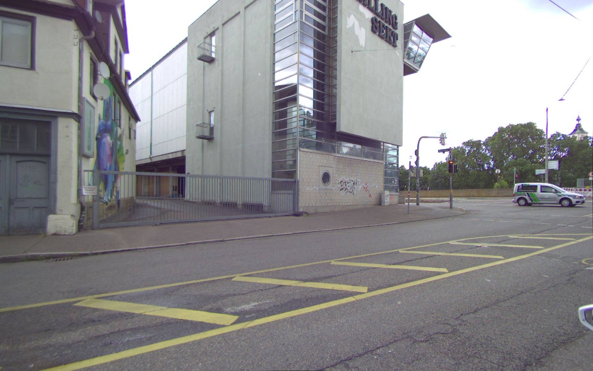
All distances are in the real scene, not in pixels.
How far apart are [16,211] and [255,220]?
7588mm

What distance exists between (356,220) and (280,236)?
5850 millimetres

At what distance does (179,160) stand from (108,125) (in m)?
23.5

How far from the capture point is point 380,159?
25.7 metres

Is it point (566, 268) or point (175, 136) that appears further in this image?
point (175, 136)

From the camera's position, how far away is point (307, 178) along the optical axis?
18989 mm

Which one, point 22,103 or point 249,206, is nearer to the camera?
point 22,103

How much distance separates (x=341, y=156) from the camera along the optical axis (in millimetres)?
21326

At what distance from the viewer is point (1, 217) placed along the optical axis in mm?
8163

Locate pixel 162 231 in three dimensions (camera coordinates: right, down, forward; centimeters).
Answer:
(-437, 133, 973)

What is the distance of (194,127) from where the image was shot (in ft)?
74.1

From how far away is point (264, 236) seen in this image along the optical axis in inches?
369

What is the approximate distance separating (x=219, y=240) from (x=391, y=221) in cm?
836

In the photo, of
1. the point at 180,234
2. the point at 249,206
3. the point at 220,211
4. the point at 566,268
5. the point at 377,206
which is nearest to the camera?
the point at 566,268

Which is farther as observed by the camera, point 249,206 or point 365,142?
point 365,142

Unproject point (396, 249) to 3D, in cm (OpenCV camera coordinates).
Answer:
(232, 140, 723)

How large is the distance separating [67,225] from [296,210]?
11.1 m

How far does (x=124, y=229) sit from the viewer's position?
9629mm

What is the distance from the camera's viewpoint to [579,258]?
6590 millimetres

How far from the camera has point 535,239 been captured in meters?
8.75

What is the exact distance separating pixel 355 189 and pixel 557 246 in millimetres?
15356

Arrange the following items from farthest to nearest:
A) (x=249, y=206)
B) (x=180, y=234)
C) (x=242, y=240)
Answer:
(x=249, y=206) → (x=180, y=234) → (x=242, y=240)

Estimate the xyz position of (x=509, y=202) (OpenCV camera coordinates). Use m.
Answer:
(17.03, 1.17, 24.54)
